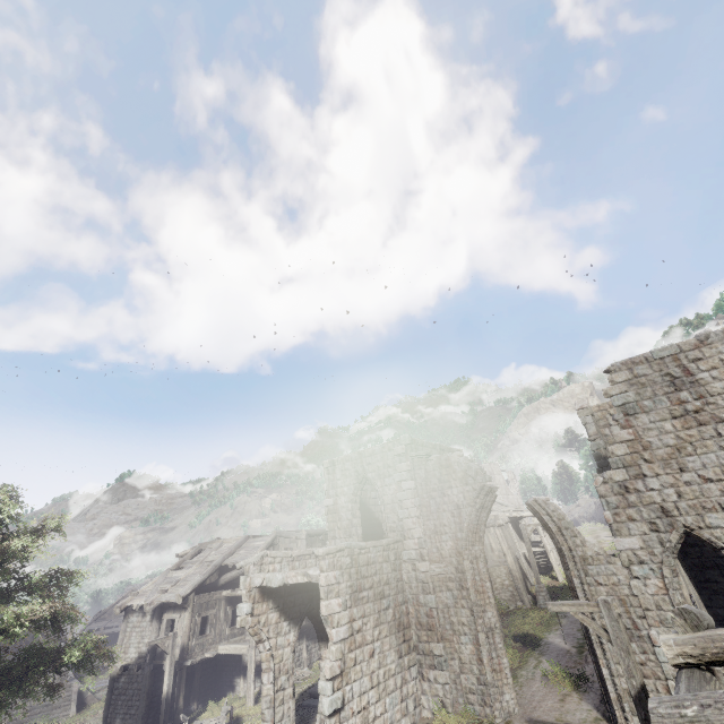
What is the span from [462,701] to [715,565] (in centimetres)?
1129

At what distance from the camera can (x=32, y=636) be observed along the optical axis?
39.1 metres

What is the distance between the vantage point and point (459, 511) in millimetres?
15750

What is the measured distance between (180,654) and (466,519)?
678 inches

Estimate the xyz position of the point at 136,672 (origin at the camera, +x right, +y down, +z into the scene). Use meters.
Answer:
(-12.41, 17.08, 19.91)

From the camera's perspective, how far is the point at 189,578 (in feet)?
73.4

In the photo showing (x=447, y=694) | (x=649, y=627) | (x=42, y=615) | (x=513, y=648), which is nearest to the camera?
(x=649, y=627)

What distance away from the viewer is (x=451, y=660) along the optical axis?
14.1 meters

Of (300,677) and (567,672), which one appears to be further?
(300,677)

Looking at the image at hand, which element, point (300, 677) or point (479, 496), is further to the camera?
point (300, 677)

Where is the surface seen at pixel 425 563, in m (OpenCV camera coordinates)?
(2.74, 8.67, 15.54)

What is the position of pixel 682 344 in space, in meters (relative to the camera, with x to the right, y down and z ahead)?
(11.16, -0.61, 12.59)

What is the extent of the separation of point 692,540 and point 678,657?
42.4 feet

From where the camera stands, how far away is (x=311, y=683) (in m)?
20.4

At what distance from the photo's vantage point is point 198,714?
66.5 ft

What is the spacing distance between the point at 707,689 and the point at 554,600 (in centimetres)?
2258

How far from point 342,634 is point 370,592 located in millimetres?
2101

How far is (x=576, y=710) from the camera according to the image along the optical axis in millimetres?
12258

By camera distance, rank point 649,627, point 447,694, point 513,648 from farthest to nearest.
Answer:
point 513,648 → point 447,694 → point 649,627

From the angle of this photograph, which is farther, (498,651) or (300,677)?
(300,677)

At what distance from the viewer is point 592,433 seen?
16.8 meters

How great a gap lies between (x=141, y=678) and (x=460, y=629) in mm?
17937

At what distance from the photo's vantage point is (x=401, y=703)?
13344 millimetres
